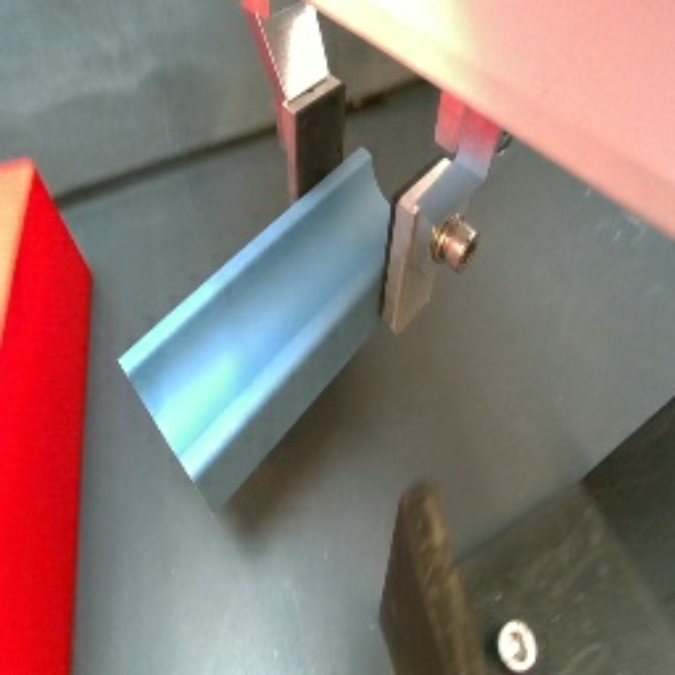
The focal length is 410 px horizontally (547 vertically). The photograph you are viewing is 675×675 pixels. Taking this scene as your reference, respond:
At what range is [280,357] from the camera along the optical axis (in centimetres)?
11.4

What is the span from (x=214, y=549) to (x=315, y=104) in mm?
115

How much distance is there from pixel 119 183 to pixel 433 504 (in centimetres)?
23.4

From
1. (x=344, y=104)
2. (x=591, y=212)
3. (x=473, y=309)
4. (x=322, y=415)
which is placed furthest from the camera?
(x=591, y=212)

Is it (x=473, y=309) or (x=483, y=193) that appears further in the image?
(x=483, y=193)

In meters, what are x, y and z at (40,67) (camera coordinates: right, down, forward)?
(-0.153, -0.109, 0.217)

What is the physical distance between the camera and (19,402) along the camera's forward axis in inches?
5.01

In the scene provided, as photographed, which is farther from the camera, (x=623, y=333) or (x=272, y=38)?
(x=623, y=333)

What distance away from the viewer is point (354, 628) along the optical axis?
5.05 inches

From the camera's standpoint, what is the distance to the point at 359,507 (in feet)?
0.479

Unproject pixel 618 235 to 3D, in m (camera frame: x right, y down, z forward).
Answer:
(0.144, -0.039, 0.203)

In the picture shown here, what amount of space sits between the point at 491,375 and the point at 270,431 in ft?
0.324

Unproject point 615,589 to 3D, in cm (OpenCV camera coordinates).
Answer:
(8.7, 5.7, 12.4)

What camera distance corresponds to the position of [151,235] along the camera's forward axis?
0.716 ft

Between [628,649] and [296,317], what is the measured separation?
0.118 meters

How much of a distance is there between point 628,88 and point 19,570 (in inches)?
6.05

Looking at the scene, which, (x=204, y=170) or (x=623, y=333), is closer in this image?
(x=623, y=333)

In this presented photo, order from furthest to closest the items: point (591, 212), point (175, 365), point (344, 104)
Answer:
point (591, 212) > point (344, 104) > point (175, 365)

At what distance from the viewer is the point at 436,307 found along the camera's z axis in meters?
0.187

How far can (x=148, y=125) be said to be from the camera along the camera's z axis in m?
0.233

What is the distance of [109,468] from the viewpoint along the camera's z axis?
0.515ft

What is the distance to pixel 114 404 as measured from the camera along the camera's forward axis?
0.558 feet
